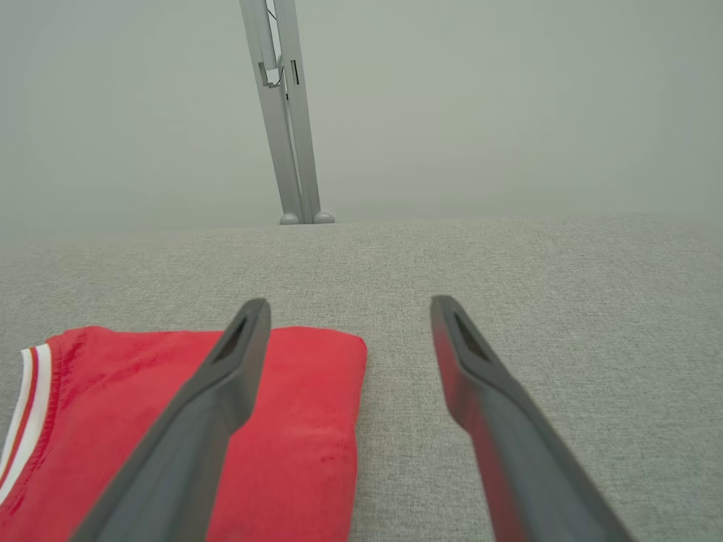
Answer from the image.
Do you think the surface at (712, 214) or the folded garment located at (303, 442) is closer to the camera? Answer: the folded garment located at (303, 442)
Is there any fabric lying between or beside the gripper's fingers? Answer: Yes, a piece of fabric is lying there.
Depth of the surface at (109, 539) from the viewer (centimetres)? No need to be exact. Answer: 5 centimetres
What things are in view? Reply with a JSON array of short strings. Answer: ["red folded fabric", "two gripper fingers", "grey textured surface", "grey metal stand or frame", "pale plain background"]
From where the camera sits, does the surface at (96, 21) lie nearer than the surface at (73, 466)? (yes/no) Answer: no
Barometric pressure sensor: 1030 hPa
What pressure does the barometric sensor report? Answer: 1030 hPa
What is the distance between the camera and the surface at (332, 140) (centimetres)? No need to be exact. Answer: 69 centimetres
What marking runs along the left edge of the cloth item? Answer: It has a white band with a red stripe running through it.
